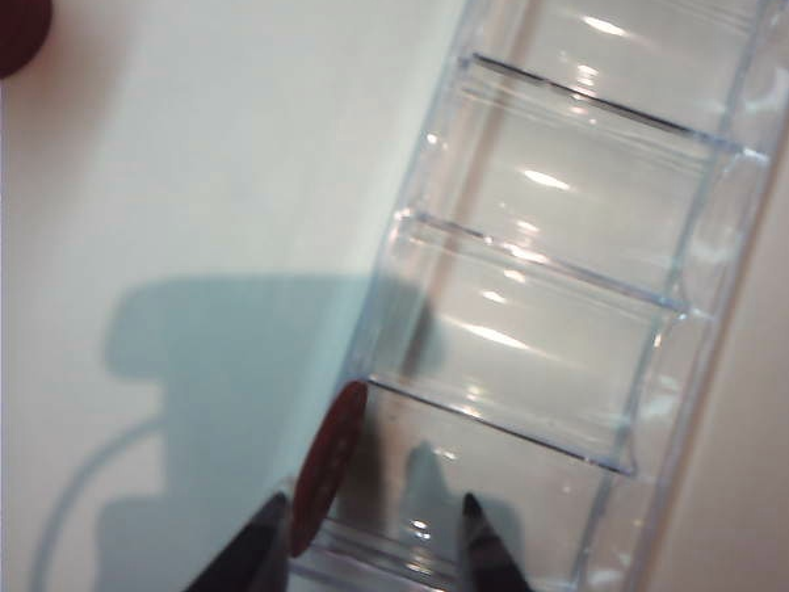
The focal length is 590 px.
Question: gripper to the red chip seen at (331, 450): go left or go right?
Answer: left

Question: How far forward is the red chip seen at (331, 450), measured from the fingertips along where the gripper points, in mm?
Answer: about 27 mm

